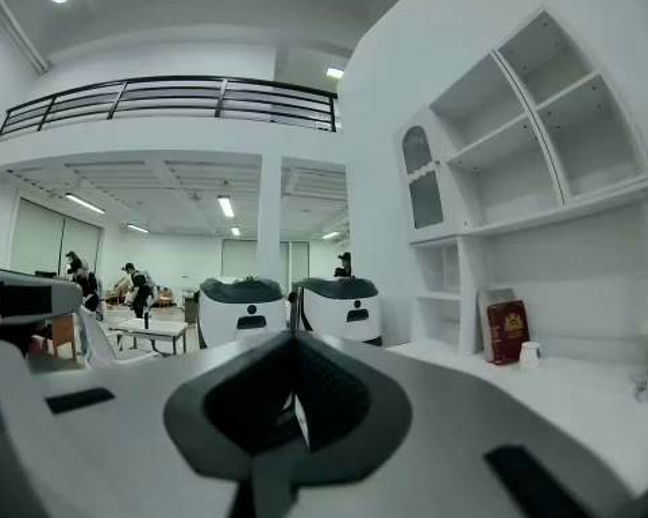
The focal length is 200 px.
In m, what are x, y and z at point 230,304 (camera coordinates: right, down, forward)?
(-0.530, 0.272, 1.096)

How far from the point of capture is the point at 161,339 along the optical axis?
5.832 feet

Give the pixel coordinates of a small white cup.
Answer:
(529, 354)

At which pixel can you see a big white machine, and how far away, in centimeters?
(240, 306), 111.9 centimeters

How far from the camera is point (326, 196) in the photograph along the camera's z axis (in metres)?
3.97

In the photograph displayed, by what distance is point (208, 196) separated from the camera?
369.0 centimetres

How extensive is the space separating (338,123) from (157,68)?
3346 millimetres

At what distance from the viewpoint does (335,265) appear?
21.602 feet

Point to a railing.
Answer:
[169, 99]

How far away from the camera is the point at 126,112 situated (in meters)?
1.57

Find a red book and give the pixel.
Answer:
(508, 332)

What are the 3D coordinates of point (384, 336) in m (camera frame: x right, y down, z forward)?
(0.519, 0.667, 1.731)

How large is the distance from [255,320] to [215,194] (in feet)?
11.56

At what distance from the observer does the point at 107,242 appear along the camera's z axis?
15.005 ft

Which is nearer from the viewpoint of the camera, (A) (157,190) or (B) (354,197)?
(B) (354,197)

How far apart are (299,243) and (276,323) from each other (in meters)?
5.17

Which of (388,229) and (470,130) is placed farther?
(388,229)

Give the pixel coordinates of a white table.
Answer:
(593, 395)

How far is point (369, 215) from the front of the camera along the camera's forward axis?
1991 millimetres

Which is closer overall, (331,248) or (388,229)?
(388,229)

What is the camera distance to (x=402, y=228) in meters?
1.54

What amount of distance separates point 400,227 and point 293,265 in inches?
195.72
